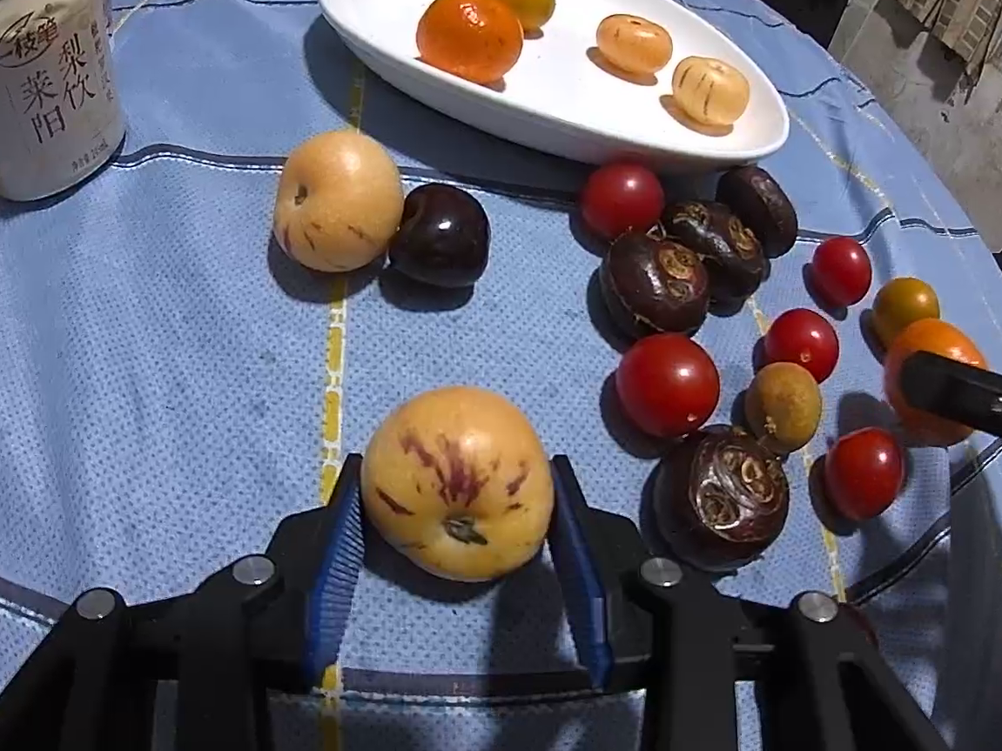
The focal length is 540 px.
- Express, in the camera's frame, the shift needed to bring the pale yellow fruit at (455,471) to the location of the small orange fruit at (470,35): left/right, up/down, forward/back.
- right by 0.6cm, up by 14.6cm, forward by 9.6cm
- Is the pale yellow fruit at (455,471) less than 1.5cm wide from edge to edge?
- no
